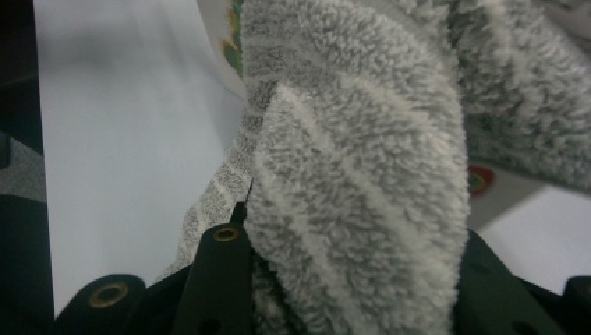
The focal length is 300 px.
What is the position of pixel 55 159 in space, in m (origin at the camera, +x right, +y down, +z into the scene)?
(-0.164, -0.006, 0.205)

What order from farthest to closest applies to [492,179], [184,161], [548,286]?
[184,161] > [548,286] > [492,179]

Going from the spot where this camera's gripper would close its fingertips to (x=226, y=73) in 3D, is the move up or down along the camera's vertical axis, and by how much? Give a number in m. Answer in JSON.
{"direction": "up", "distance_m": 0.072}

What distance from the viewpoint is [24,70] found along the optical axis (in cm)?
26.1

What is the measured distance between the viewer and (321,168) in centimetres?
7.0

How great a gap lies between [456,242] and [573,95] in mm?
37

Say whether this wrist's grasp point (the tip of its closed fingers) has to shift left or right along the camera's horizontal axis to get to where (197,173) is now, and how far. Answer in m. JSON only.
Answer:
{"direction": "left", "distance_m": 0.070}

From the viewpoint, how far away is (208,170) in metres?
0.19

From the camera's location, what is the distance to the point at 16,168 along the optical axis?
877mm

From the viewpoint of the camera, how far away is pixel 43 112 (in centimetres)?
22.6

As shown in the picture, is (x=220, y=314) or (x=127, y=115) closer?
(x=220, y=314)

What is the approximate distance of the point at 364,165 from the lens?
0.06 metres

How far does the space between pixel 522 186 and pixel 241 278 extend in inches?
4.11

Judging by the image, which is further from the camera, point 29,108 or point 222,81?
point 29,108

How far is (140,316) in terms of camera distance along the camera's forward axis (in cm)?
6.2

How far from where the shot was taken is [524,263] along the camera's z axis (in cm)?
14.7

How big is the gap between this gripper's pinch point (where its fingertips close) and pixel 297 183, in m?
0.04

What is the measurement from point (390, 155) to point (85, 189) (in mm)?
202

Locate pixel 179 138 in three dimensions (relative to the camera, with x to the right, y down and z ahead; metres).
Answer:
(-0.077, -0.020, 0.203)

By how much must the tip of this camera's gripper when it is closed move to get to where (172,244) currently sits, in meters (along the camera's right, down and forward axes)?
(-0.078, 0.035, 0.057)

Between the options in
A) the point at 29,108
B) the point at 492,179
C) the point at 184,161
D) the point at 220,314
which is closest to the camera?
the point at 220,314

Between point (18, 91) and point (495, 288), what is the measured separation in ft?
1.18

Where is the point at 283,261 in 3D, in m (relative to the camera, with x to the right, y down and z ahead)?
(-0.002, 0.022, 0.072)

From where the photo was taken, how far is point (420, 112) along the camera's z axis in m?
0.06

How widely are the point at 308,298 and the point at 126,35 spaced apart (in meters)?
0.28

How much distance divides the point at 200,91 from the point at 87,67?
0.347 feet

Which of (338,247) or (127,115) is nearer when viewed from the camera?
(338,247)
